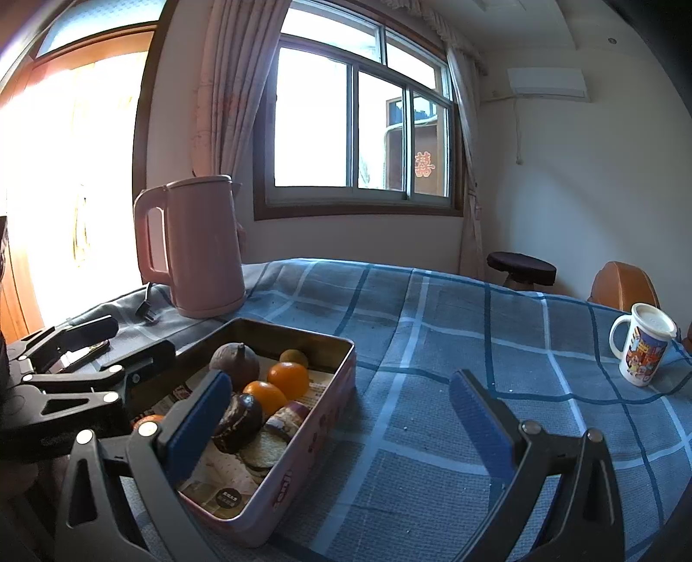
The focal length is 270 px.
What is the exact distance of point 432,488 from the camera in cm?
14.2

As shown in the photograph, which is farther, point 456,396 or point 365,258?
point 365,258

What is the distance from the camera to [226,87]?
2.459 feet

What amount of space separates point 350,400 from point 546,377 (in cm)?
24.2

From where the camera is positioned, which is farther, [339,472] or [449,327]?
[449,327]

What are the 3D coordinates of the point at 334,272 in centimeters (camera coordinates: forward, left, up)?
(46.4, 0.6, 4.2)

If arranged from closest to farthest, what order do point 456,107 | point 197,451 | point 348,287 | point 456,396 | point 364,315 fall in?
point 197,451 → point 456,396 → point 364,315 → point 348,287 → point 456,107

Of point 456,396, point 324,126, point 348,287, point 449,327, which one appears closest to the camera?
point 456,396

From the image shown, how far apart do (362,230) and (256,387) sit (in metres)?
1.44

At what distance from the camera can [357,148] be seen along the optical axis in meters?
1.41

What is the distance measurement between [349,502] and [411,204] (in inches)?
74.65

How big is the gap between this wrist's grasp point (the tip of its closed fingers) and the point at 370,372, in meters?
0.16

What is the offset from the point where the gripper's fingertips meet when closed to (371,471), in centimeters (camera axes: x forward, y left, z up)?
(3.1, -2.3, -9.1)

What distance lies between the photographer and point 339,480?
0.503 ft

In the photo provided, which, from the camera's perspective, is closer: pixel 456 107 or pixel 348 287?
pixel 348 287

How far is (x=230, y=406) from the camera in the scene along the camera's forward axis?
16.2 centimetres

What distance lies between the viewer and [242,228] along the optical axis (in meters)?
1.03

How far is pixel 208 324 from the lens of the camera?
14.52 inches

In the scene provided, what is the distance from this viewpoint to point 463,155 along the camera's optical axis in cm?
195.0

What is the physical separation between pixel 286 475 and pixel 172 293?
392mm

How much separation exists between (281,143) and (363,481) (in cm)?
140.1

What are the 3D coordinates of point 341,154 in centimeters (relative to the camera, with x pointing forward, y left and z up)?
(141.7, -2.1, 84.2)

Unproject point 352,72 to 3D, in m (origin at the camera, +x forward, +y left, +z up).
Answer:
(1.202, -0.092, 1.380)

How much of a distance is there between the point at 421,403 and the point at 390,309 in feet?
0.60

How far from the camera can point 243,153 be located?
0.92 m

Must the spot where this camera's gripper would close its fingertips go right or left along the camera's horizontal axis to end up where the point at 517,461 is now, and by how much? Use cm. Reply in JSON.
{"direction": "right", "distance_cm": 5.3}

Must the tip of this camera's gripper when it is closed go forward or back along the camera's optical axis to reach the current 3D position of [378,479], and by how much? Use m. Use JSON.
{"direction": "forward", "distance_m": 0.024}
